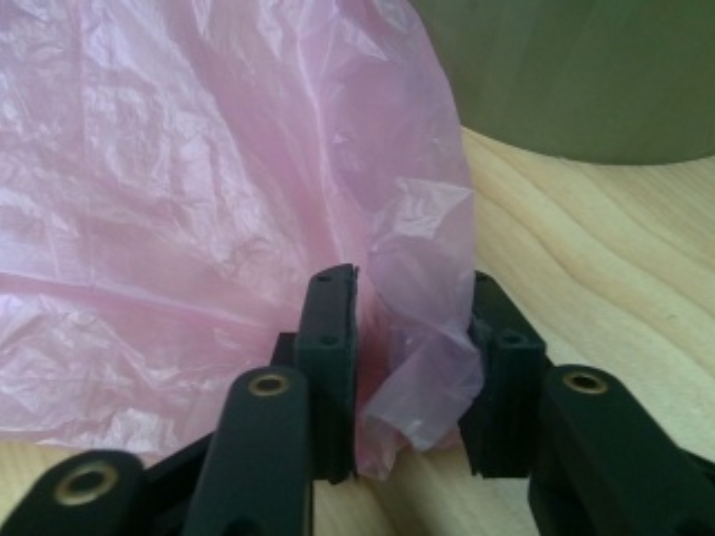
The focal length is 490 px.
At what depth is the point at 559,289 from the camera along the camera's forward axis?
0.12m

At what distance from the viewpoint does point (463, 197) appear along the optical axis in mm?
95

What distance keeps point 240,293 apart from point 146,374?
22 millimetres

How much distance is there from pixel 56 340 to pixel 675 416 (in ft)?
0.42

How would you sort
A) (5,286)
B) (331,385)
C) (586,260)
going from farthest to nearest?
(586,260) → (5,286) → (331,385)

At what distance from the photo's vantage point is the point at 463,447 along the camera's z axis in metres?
0.10

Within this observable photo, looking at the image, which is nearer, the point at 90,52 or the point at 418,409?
the point at 418,409

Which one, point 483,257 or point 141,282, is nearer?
point 141,282

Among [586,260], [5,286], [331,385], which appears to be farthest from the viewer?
[586,260]

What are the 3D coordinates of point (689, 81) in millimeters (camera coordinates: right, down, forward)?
(81, -45, 117)

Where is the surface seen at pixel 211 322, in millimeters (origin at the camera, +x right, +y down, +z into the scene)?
(-27, 10, 91)

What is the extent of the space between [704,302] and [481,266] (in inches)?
2.20

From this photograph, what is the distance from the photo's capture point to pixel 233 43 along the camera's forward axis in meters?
0.14

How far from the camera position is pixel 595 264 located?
126 millimetres

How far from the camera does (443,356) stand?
0.256 feet

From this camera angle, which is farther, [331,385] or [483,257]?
[483,257]

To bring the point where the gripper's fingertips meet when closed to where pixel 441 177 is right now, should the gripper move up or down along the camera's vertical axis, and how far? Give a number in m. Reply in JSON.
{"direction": "up", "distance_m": 0.024}

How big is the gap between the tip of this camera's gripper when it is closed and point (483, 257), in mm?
29

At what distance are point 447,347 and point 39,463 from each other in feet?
0.23

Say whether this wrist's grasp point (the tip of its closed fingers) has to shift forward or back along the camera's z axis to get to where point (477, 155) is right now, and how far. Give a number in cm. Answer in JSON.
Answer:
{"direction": "forward", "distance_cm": 3.1}

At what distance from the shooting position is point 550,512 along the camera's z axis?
0.07m

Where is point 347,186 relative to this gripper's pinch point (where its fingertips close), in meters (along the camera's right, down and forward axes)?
(-0.011, -0.024, -0.007)

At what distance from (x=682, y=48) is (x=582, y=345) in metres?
0.07

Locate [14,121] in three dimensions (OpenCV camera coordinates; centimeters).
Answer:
(-9.1, -3.9, 12.7)

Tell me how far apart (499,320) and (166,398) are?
2.27 inches

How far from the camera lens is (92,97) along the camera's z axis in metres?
0.14

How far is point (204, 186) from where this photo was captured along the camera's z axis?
112mm
